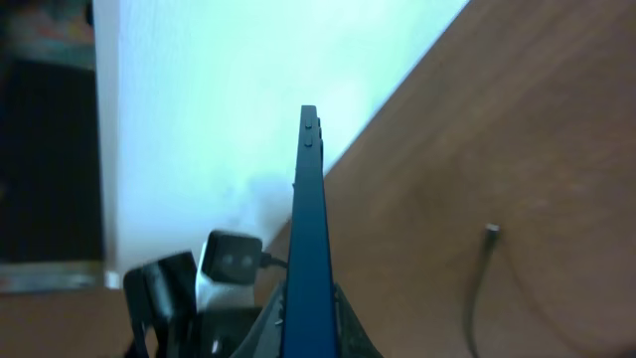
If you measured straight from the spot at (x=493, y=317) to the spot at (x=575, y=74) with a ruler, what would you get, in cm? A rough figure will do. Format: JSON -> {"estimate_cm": 25}
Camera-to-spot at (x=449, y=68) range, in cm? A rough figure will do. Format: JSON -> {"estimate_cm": 41}
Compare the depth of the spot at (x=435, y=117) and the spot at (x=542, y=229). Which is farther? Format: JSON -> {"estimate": "spot at (x=435, y=117)"}
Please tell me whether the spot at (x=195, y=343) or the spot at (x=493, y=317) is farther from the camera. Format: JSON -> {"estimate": "spot at (x=493, y=317)"}
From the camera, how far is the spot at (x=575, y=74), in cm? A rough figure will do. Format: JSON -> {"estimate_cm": 29}
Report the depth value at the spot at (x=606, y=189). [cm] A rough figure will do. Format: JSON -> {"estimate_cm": 26}
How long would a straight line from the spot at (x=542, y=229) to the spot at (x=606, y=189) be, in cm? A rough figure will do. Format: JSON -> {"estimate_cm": 6}
